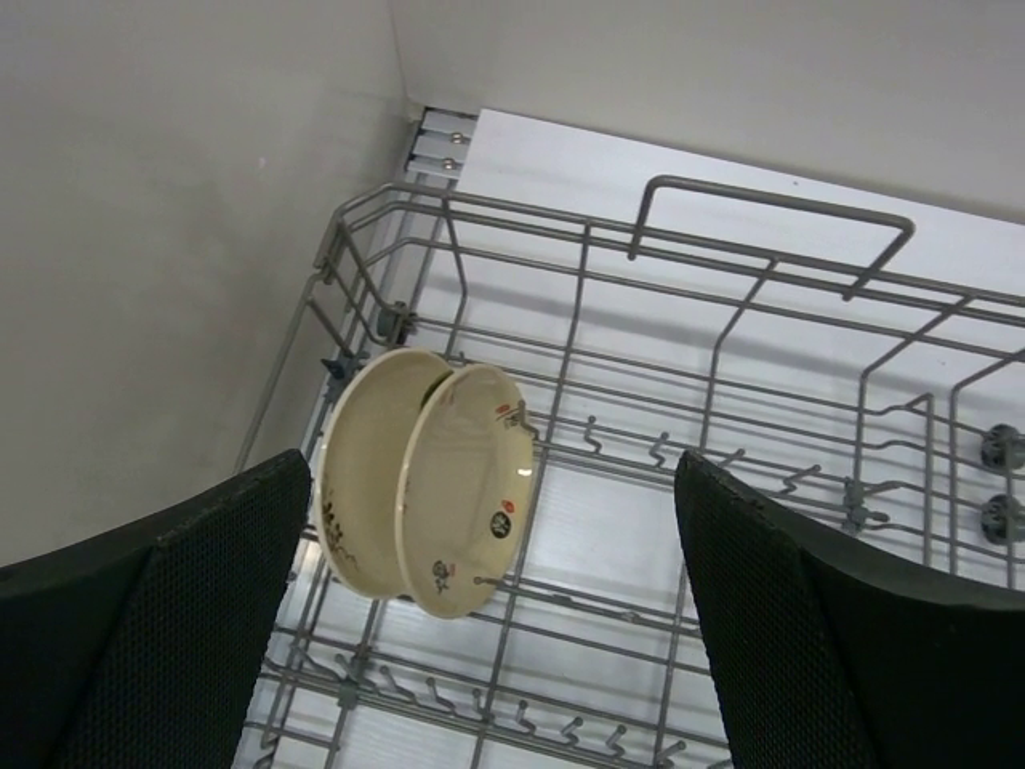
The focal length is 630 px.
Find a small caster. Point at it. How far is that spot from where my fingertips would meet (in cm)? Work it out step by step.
Where the fingertips would meet: at (486, 460), depth ≈ 14.9 cm
Small caster: at (1001, 508), depth ≈ 43.5 cm
Ahead = object depth − fingertip depth = 43.5 − 14.9 = 28.6 cm
Right of the fingertips ≈ 34.9 cm
Down from the fingertips ≈ 6.6 cm
Total distance = √(ahead² + right² + down²) = √(28.6² + 34.9² + 6.6²) = 45.6 cm
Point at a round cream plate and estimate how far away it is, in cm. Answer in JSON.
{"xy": [468, 465], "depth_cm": 40.7}
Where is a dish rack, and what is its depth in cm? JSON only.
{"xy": [582, 668], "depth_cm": 42.2}
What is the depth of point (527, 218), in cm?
54.0
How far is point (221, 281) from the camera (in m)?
0.337
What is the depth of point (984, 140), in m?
0.485
